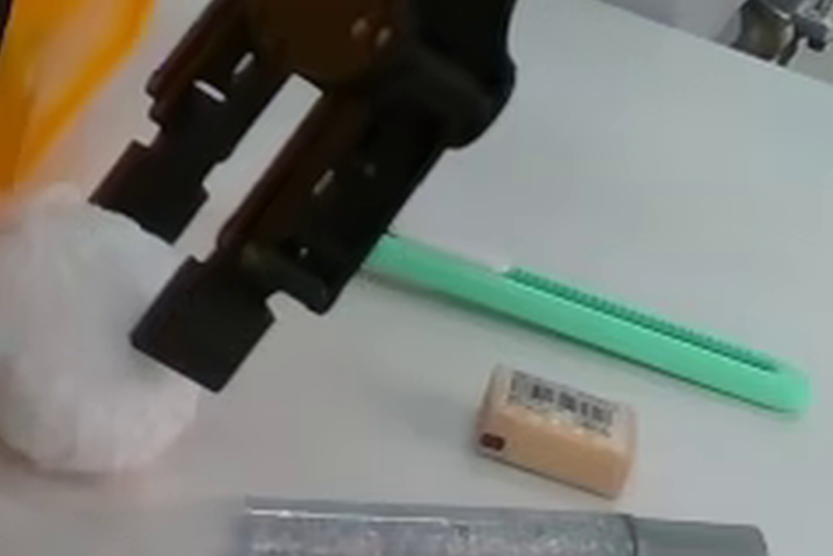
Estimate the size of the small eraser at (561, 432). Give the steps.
True size: about 3.2 cm
Edges: (481, 406), (631, 456)
Apparent size = sqrt((631 - 481)^2 + (456 - 406)^2) = 158 px
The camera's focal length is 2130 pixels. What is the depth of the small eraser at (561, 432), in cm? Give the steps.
Depth = focal length * true size / apparent size = 2130 * 3.2 / 158 = 43.1 cm
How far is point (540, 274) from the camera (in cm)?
54.1
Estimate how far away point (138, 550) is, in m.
0.379
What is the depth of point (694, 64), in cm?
74.4
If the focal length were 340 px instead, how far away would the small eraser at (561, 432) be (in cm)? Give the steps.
Depth = focal length * true size / apparent size = 340 * 3.2 / 158 = 6.9 cm
